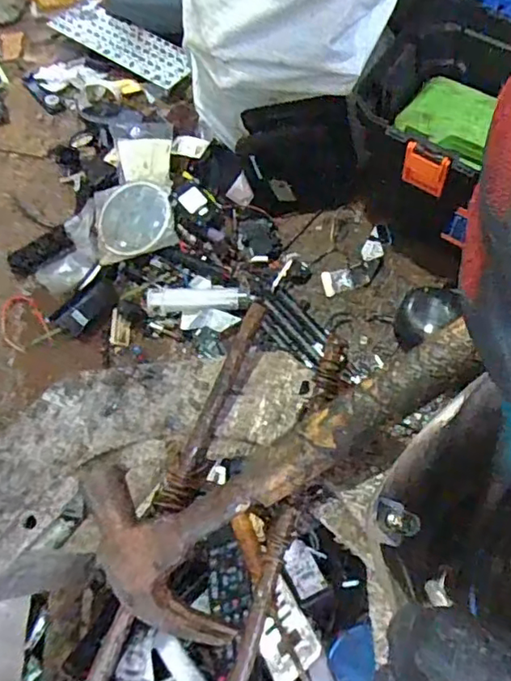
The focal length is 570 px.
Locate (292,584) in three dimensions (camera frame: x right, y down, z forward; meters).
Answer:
(0.043, 0.260, 0.637)

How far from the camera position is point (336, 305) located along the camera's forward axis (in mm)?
793

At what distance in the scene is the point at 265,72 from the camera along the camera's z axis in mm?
684

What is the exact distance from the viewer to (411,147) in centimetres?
62.1

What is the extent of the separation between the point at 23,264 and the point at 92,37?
0.454 meters

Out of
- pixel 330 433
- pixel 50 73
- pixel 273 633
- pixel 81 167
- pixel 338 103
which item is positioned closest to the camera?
pixel 330 433

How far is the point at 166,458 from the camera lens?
16.22 inches

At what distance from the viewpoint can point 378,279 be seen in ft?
2.581

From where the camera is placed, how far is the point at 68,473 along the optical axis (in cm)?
42.2

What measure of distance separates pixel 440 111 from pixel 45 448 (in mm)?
629

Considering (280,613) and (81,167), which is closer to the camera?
(280,613)

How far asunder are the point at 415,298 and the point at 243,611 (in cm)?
42.0

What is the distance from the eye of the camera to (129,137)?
34.69 inches

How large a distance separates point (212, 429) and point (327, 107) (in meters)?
0.506

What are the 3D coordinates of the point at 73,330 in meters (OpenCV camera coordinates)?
(-0.255, -0.018, 0.866)

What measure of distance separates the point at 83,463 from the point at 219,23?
50.9 centimetres

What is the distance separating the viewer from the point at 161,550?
37.6cm

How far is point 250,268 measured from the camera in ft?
2.759

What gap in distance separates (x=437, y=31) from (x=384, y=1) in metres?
0.128

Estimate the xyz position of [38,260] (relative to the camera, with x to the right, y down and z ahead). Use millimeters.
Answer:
(-318, -124, 902)

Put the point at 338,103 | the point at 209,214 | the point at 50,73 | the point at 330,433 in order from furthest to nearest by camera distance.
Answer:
the point at 50,73 → the point at 209,214 → the point at 338,103 → the point at 330,433

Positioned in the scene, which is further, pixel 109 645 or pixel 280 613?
pixel 280 613

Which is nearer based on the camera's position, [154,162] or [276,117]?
[276,117]
